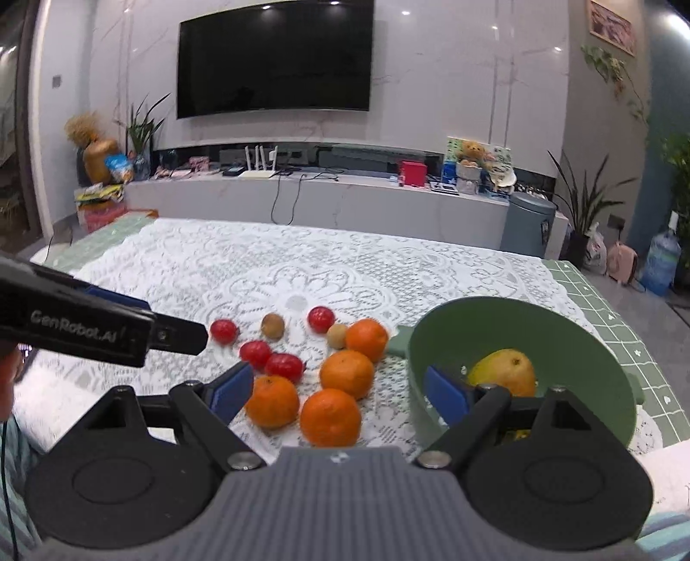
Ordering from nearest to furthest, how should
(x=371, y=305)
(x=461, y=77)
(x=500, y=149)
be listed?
(x=371, y=305) → (x=461, y=77) → (x=500, y=149)

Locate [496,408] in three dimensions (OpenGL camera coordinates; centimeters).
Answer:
(4.4, -3.3, -7.8)

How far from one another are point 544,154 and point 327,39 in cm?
141.5

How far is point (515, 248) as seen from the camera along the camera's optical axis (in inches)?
55.63

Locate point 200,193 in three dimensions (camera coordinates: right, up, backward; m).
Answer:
(-0.819, 0.568, -1.724)

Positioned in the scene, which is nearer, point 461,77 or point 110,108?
point 461,77

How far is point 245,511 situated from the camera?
3.8cm

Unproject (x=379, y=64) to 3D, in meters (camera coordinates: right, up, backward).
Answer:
(0.217, 1.239, -1.460)

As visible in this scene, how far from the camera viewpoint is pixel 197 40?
4.556ft

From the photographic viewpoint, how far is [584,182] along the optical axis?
1.436m

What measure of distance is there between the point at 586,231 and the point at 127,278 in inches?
84.92

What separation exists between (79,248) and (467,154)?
180.0cm

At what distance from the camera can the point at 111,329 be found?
0.092 m

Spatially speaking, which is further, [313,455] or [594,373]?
[594,373]

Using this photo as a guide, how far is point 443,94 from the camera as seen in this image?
1498 millimetres

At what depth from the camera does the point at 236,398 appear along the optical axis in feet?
0.378

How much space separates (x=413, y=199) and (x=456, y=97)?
679 mm

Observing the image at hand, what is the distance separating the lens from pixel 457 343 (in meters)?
0.281

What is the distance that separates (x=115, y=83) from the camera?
1.596 meters

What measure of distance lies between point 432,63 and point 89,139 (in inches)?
96.26

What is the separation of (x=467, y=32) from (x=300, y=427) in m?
2.018

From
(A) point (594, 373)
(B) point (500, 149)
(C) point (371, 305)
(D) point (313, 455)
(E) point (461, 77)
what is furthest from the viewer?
(B) point (500, 149)

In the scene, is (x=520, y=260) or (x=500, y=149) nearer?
(x=520, y=260)
